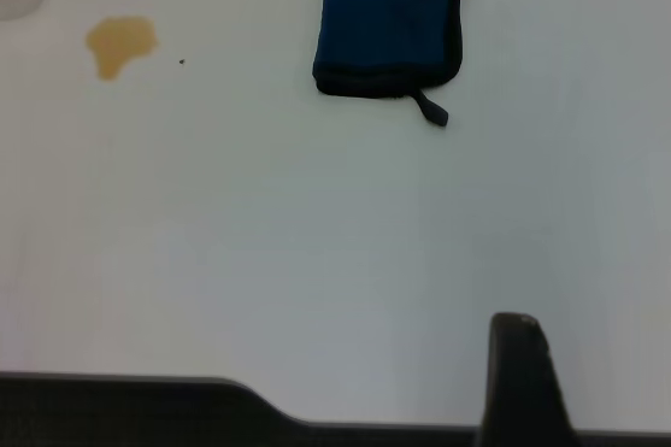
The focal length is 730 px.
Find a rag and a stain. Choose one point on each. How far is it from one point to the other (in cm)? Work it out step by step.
Rag: at (386, 46), depth ≈ 55.9 cm
Stain: at (118, 46), depth ≈ 58.2 cm
Gap across the image ≈ 21.1 cm
Depth gap = 58.2 − 55.9 = 2.3 cm
Total distance = √(gap across the image² + depth gap²) = √(21.1² + 2.3²) = 21.2 cm
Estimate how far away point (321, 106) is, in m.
0.551
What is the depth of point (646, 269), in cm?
48.4
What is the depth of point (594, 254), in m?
0.490
